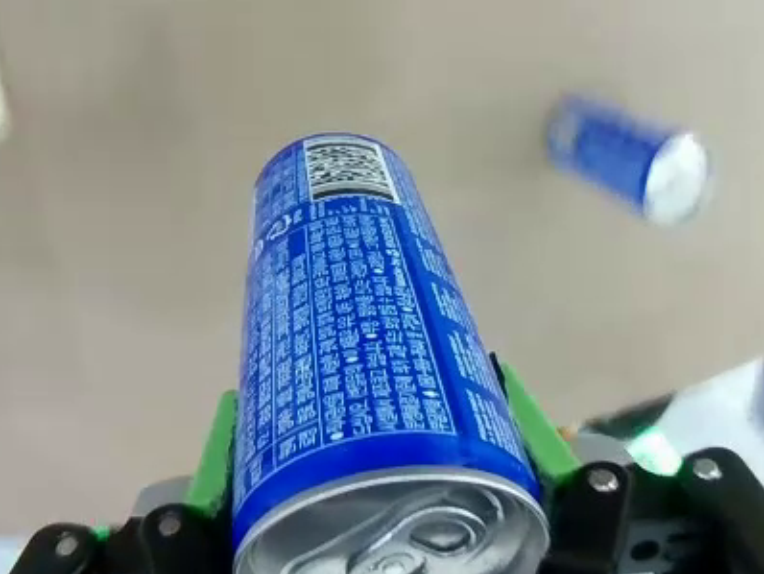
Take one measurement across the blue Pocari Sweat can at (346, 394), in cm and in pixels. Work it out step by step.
Physical size ≈ 4.4 cm
Edges: (239, 400), (500, 387)
Apparent size = sqrt((500 - 239)^2 + (400 - 387)^2) = 261 px
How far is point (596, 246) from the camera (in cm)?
51.8
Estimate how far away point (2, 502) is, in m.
0.526
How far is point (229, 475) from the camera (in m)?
0.111
